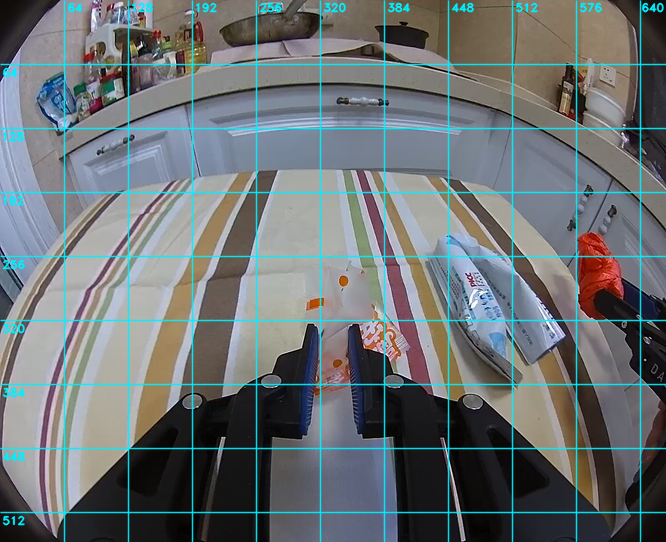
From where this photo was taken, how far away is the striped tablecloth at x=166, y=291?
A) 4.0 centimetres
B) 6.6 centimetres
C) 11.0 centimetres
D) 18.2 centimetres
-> D
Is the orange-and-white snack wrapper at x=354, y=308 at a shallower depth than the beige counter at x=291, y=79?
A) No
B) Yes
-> B
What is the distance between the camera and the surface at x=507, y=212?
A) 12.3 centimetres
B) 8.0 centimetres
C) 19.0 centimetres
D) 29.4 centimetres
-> D
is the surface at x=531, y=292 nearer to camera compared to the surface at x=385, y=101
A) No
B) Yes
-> B
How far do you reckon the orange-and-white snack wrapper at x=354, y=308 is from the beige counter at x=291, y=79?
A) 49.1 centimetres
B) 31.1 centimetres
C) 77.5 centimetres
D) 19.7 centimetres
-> A
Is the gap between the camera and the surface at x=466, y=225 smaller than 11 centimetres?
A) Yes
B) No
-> B
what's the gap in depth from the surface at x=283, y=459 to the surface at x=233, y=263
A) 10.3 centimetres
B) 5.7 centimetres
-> A
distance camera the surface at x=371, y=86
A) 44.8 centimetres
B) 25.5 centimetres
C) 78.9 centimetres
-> A
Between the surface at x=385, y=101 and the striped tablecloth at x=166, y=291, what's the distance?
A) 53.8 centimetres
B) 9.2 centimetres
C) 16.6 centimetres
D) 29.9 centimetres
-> A
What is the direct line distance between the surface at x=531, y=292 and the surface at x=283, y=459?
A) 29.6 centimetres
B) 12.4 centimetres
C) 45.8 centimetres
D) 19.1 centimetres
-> D
